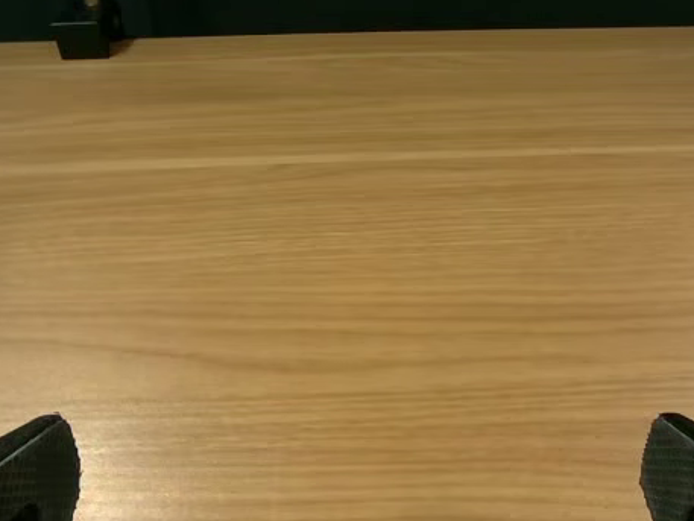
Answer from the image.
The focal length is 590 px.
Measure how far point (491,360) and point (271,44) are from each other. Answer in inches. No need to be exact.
I get 16 in.
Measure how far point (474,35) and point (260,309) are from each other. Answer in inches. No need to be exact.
I get 16 in.
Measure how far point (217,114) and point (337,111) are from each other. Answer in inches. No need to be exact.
I get 4 in.
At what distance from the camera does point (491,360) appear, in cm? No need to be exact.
Somewhere near 28 cm.
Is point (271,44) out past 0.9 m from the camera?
no
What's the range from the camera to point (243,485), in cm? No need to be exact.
24 cm.
